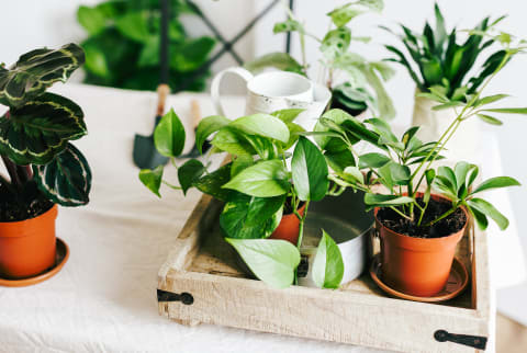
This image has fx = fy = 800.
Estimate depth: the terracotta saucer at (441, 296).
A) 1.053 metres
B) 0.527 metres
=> A
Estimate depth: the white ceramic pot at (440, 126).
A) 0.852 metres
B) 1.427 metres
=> B
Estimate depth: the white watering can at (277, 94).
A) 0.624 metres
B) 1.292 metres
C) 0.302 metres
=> B
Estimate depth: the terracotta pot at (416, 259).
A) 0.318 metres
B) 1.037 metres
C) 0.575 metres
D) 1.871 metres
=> B
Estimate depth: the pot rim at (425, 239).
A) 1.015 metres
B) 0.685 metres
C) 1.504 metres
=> A
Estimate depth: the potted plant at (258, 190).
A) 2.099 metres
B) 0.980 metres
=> B
